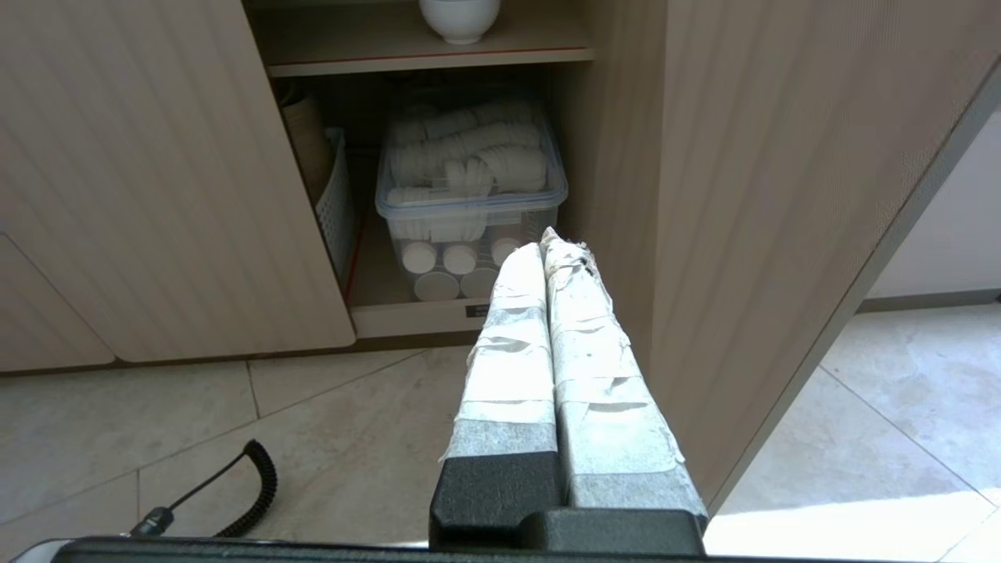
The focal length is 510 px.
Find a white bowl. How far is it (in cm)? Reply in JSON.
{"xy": [453, 24], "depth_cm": 66.8}
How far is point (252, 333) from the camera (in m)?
0.85
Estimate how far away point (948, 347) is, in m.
0.91
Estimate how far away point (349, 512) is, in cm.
73.5
